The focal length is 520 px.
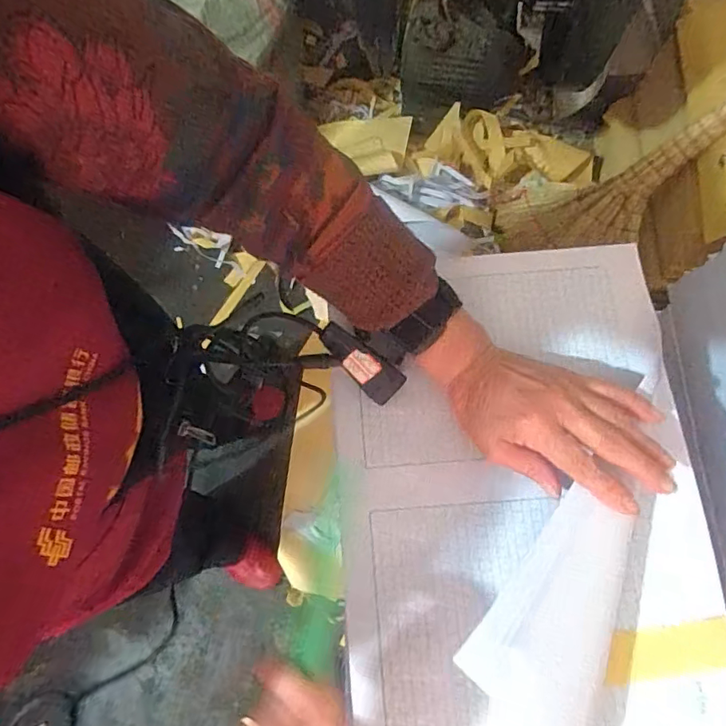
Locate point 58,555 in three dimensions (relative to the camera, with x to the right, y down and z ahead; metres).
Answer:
(-0.160, 0.101, 0.271)

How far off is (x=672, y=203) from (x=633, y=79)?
44.4cm

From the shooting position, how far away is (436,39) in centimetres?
126.8

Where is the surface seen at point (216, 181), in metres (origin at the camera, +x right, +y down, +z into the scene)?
(-0.078, -0.097, 0.274)

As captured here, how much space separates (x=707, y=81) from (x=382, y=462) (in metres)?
1.217

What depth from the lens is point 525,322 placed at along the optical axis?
41.2cm

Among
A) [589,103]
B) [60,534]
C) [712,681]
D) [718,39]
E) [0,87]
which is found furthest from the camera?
[589,103]

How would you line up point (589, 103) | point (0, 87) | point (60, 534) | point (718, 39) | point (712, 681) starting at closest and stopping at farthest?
point (0, 87) < point (60, 534) < point (712, 681) < point (718, 39) < point (589, 103)

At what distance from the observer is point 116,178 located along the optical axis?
0.828 feet

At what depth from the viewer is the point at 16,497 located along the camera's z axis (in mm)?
244

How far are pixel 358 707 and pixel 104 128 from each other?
0.372 m

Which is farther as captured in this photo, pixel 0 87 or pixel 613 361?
pixel 613 361

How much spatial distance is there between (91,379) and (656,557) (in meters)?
0.385

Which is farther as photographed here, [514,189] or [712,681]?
[514,189]

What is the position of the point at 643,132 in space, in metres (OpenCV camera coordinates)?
(0.720, -0.591, 1.325)

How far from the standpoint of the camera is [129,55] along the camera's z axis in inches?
8.61

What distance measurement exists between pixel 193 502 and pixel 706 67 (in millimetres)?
1499

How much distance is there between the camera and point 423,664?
13.82 inches

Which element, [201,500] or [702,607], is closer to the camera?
[702,607]

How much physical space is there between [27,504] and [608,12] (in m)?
1.006

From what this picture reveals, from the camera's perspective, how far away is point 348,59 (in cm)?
156.9

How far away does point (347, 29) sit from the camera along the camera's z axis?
1.838 metres

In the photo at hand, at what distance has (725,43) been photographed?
3.521 feet
